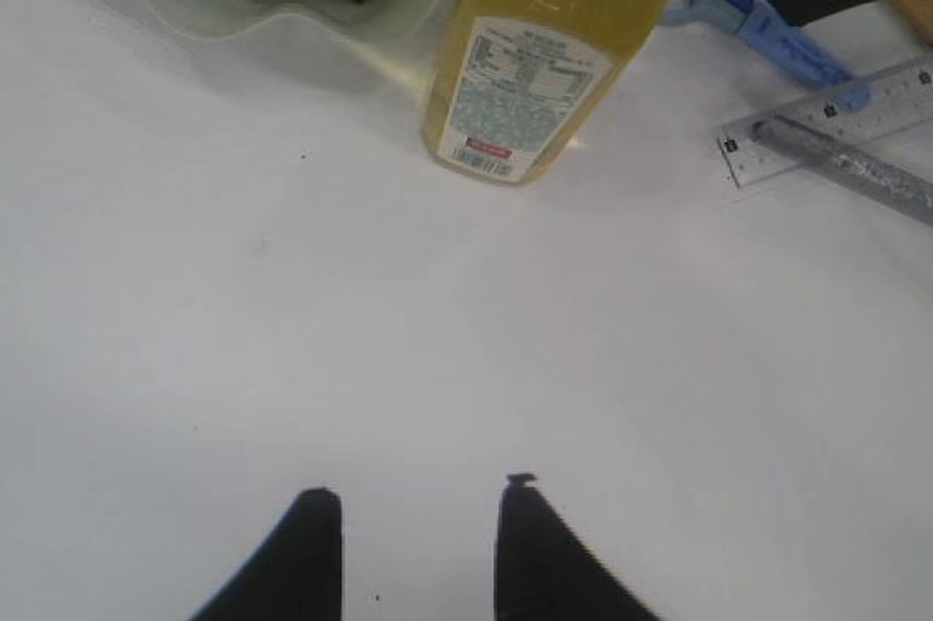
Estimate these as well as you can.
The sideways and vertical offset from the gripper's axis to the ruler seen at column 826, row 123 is 0.187m right and 0.029m up.
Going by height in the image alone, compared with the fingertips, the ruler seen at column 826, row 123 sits higher.
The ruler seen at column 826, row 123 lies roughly 0.340m from the fingertips.
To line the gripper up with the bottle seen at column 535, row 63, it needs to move 0.036m right.
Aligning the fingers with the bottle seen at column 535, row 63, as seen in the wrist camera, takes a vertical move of 0.061m up.
